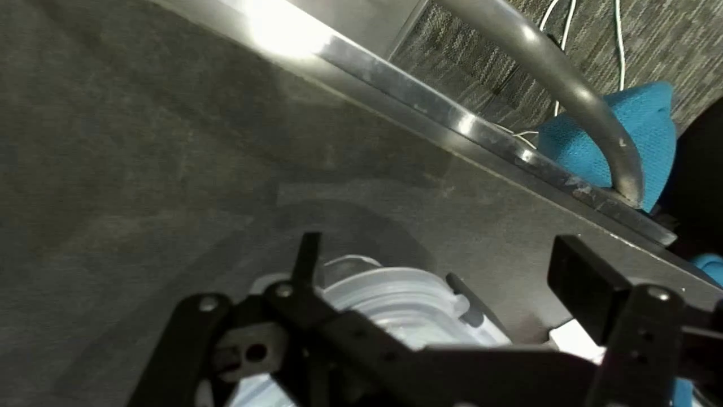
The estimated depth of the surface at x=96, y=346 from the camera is 211 mm.
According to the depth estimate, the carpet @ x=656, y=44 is 1387 mm from the camera.
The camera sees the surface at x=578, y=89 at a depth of 308 mm.
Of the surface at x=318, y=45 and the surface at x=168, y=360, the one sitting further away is the surface at x=318, y=45.
